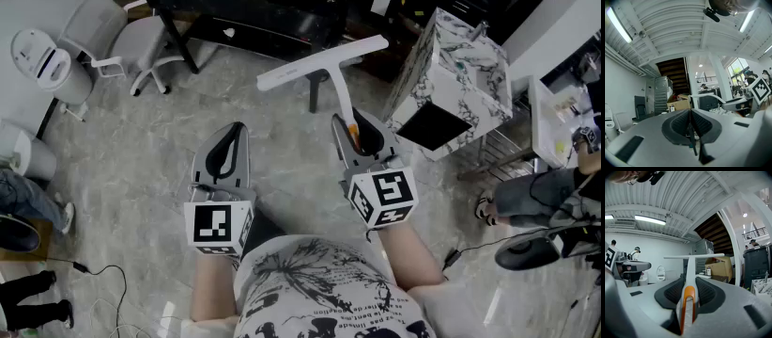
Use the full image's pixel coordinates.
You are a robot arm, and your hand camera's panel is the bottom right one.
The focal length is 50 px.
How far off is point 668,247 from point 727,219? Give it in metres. 2.960 metres
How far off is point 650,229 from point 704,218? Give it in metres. 2.647 metres
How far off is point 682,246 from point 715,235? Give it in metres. 2.116 metres
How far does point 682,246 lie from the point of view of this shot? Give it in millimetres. 3348 millimetres
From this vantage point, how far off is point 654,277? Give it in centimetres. 210.8 centimetres
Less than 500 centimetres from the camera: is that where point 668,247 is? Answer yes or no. yes
